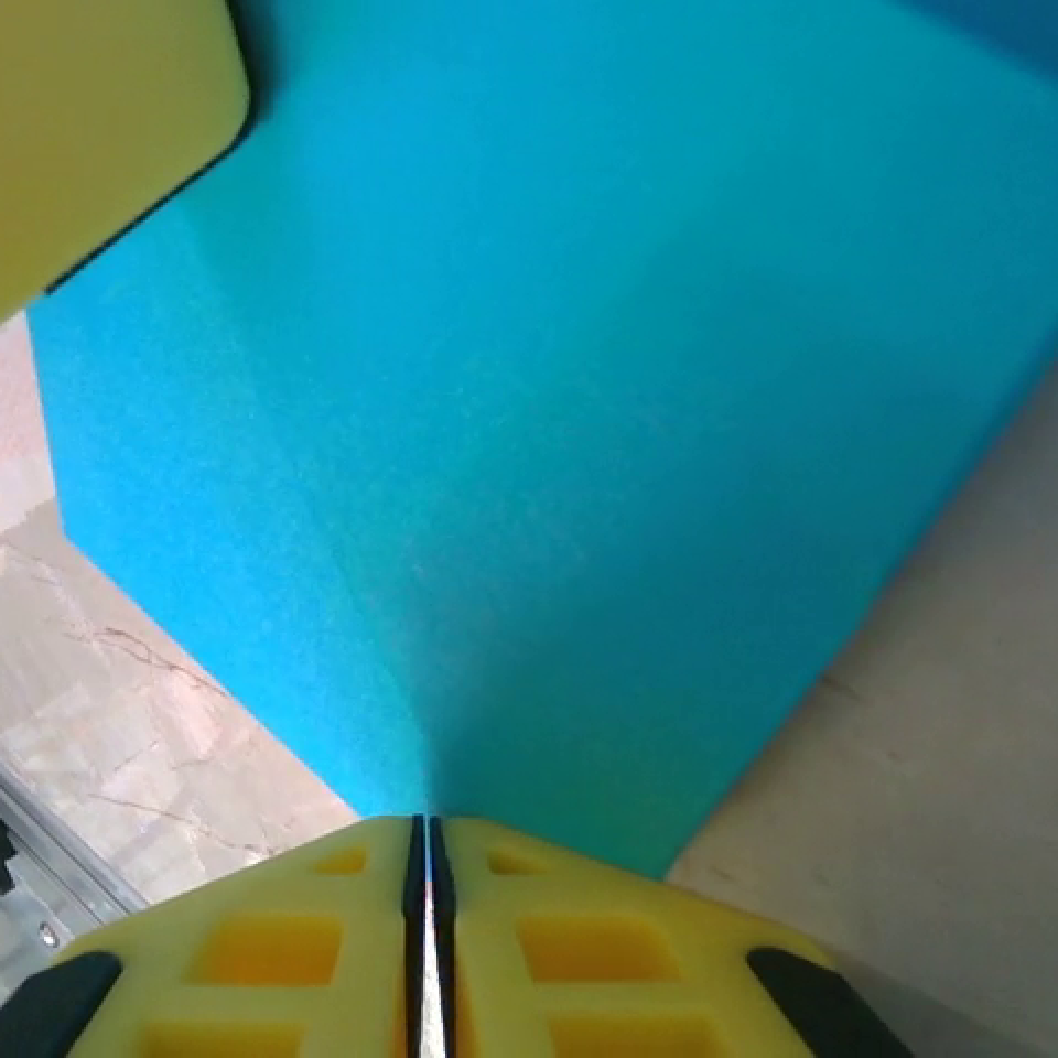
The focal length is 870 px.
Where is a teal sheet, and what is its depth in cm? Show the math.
Position in the image: (512, 419)
Endpoints: (263, 113), (892, 571)
Apparent span = sqrt((892 - 263)^2 + (571 - 113)^2) = 778 px
Physical span ≈ 5.2 cm
Distance from the camera = focal length * physical span / apparent span = 870 * 5.2 / 778 = 5.8 cm
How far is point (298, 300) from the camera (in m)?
0.071
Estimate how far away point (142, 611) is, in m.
0.124
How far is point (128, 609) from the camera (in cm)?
12.7
